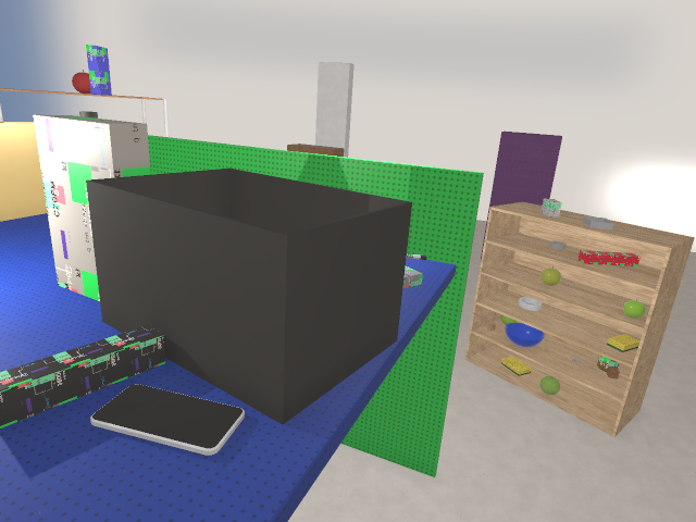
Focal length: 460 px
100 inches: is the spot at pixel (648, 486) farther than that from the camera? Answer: nope
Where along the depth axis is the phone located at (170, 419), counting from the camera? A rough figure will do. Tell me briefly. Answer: Maybe 20 inches.
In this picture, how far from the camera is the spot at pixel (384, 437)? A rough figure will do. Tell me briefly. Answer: Depth: 59 inches.
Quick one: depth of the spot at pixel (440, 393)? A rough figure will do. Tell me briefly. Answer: 54 inches from the camera.
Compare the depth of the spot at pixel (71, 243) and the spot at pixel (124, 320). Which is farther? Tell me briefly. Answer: Looks like the spot at pixel (71, 243).
